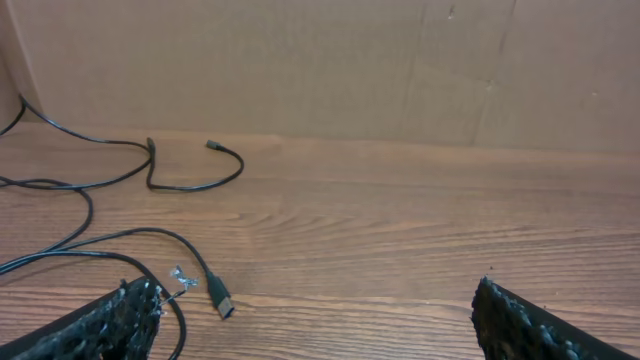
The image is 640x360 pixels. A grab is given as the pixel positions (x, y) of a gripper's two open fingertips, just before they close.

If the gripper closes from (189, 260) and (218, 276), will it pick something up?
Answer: No

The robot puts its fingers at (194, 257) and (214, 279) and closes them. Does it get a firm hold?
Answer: No

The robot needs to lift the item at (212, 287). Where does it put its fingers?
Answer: [[189, 271], [215, 259]]

